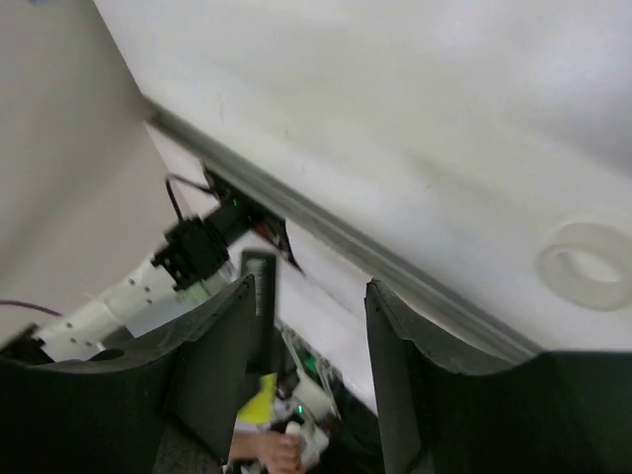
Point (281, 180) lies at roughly 46.9 cm from the camera.
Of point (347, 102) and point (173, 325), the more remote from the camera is point (347, 102).
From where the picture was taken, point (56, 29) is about 56.3 cm away.
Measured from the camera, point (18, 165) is 61.3 cm away.
